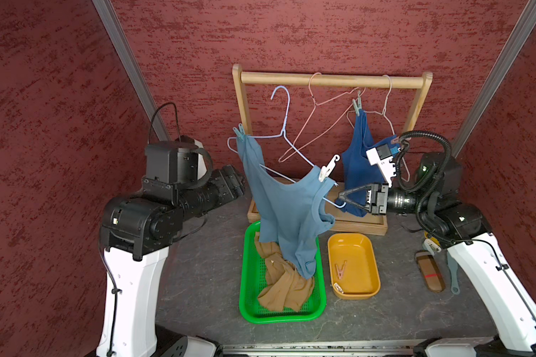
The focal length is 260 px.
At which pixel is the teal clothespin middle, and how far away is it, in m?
(358, 108), 0.866 m
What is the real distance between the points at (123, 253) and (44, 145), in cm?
45.2
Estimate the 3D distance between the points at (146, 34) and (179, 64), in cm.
11.0
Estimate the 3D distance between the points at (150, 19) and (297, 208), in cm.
70.0
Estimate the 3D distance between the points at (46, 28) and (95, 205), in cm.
41.4
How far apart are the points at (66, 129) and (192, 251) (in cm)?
53.8
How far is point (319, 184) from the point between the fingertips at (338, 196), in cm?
5.6
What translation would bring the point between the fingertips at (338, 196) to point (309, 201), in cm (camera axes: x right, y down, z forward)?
-6.2, 0.9, 6.1
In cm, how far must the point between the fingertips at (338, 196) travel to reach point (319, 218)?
12.2
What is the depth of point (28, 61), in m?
0.537
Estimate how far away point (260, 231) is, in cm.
97.0
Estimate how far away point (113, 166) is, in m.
0.782
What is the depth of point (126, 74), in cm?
84.5
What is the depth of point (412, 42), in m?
0.794
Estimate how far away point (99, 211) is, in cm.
72.7
